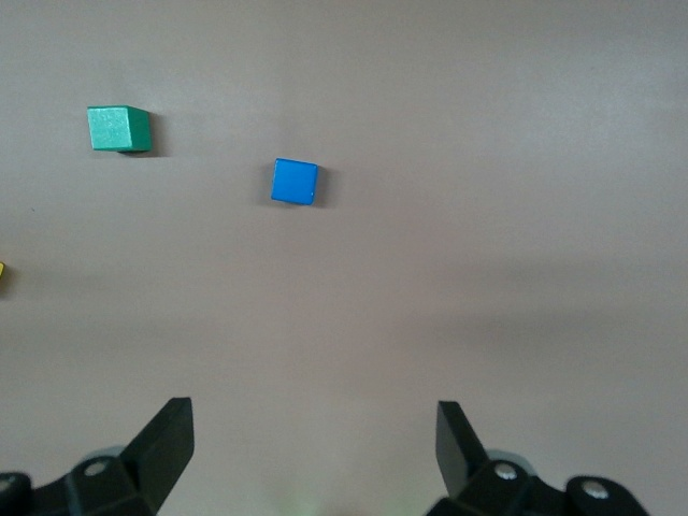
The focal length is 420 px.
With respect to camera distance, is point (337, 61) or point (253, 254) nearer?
point (337, 61)

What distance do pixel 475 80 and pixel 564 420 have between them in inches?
19.65

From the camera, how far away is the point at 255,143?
21.10 inches

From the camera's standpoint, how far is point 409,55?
1.685ft

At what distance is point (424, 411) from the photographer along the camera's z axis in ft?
1.996

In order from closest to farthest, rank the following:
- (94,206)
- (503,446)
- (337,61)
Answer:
(337,61), (94,206), (503,446)

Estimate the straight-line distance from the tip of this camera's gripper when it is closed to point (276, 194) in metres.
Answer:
0.371

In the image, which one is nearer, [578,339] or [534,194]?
[534,194]

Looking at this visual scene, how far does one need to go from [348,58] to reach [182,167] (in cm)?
25.5

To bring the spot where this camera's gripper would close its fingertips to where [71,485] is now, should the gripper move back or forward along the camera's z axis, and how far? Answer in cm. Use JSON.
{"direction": "back", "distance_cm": 6.5}

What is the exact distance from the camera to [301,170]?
495mm

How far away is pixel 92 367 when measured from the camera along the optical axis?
1.966 feet

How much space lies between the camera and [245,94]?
1.719 ft

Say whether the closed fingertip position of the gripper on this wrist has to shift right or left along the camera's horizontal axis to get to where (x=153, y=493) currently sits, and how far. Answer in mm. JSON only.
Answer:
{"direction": "left", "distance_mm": 47}

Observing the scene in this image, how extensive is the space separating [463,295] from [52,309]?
57.8 centimetres

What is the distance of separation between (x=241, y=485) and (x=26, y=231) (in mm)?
479

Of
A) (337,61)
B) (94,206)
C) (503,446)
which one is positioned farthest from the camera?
(503,446)

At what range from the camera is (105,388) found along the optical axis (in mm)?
606

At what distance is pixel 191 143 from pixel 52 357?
0.374 meters

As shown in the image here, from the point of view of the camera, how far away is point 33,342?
1.942ft

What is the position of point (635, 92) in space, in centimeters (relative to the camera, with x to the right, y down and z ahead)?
(36.5, -21.1, 52.0)

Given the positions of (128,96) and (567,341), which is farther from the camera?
(567,341)

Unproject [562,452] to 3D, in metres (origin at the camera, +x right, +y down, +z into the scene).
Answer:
(0.325, 0.289, 0.620)

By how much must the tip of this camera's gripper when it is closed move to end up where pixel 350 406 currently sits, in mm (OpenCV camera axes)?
(17, 156, 444)

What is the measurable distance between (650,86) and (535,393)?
43.5 cm

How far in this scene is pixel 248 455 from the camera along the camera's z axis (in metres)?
0.625

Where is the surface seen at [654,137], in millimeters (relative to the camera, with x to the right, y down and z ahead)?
(396, -158, 530)
